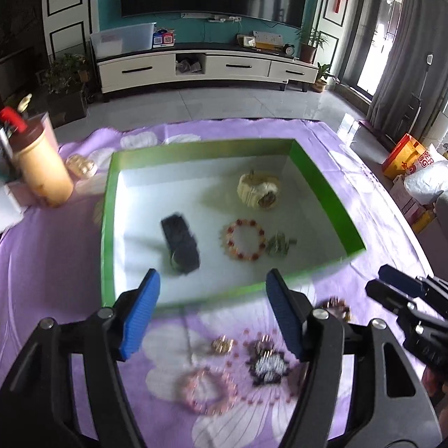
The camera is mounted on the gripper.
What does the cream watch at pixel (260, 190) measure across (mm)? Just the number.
59
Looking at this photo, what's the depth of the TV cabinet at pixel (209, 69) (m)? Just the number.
1.444
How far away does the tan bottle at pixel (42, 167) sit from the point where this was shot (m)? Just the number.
0.231
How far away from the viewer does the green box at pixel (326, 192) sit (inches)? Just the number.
10.1
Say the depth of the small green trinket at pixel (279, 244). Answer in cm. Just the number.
26.8
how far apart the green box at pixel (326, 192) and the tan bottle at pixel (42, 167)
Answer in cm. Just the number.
40.5
